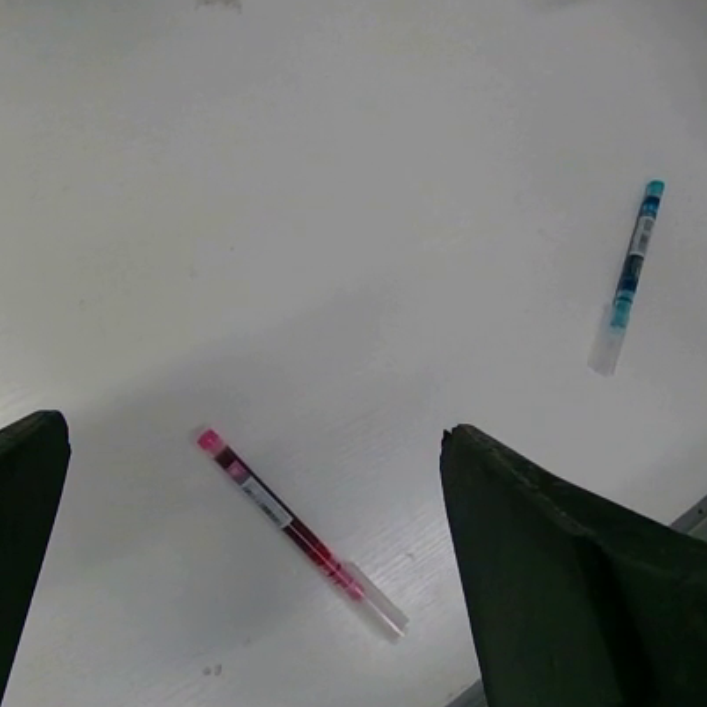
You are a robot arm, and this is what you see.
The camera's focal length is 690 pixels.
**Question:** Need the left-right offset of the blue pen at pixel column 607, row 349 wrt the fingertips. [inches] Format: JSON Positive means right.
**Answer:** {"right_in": 8.2}

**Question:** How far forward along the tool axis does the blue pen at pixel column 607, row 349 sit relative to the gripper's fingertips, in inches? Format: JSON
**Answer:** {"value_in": 7.5}

